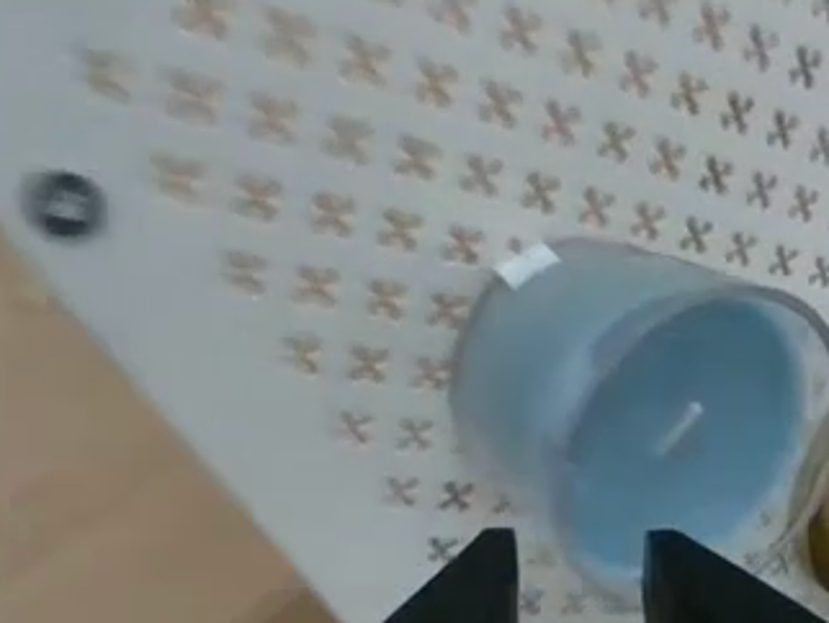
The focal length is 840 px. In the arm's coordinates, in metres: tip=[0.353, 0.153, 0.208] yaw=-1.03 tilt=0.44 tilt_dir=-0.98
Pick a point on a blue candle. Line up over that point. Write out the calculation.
Blue candle: at (642, 431)
Spot straight below the gripper: (443, 461)
Error right in the picture ≈ 0.018 m
Error up in the picture ≈ 0.015 m
Picture right, in the arm's axes = (cos(yaw), sin(yaw)) = (cos(-1.03), sin(-1.03)) = (0.515, -0.857)
Picture up, in the arm's axes = (-sin(yaw), cos(yaw)) = (0.857, 0.515)
Move = error right × picture right + error up × picture up = 0.018 × (0.515, -0.857) + 0.015 × (0.857, 0.515) = (0.022, -0.008) m
Goal = tip + move = (0.353, 0.153) + (0.022, -0.008) = (0.375, 0.145) m
Length of the move = √(0.022² + (-0.008)²) = 0.023 m
Lined up already (within 0.02 m)? 0.023 ≥ 0.02, so no
